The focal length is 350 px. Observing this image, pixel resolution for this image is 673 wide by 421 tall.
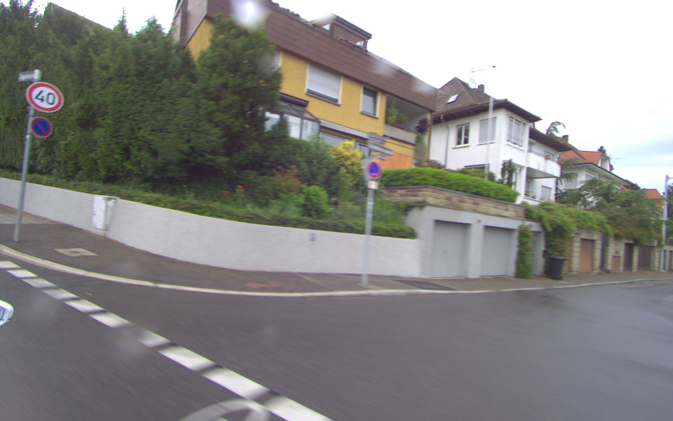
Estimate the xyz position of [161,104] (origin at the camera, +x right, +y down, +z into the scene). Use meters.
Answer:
(-4.42, -2.79, 8.65)

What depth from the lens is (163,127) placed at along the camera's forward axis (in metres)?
8.53

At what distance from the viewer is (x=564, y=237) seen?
1748cm

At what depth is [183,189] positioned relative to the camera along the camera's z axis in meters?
9.79

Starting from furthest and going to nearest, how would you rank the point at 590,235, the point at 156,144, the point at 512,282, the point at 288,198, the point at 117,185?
the point at 590,235 → the point at 512,282 → the point at 117,185 → the point at 288,198 → the point at 156,144

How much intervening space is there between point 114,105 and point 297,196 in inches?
210

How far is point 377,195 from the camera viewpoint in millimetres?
11632

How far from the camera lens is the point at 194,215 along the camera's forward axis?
26.3 feet

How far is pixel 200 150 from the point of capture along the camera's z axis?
27.6 feet

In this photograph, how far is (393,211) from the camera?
12142 mm

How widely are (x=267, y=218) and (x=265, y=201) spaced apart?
1521mm

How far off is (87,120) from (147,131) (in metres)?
3.18

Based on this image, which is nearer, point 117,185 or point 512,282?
point 117,185

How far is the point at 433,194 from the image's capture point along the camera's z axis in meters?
12.2

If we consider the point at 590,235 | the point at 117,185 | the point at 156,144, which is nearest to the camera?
the point at 156,144

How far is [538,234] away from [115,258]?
58.3 ft

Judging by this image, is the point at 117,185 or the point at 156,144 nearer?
the point at 156,144

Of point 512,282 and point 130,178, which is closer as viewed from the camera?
point 130,178

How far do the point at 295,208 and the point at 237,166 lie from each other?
6.21ft

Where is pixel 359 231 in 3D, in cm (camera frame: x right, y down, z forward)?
(67, 34, 1063)

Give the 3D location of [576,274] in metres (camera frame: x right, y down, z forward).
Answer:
(13.60, 3.01, 19.74)

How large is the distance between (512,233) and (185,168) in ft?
45.4

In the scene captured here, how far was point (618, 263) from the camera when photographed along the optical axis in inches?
959
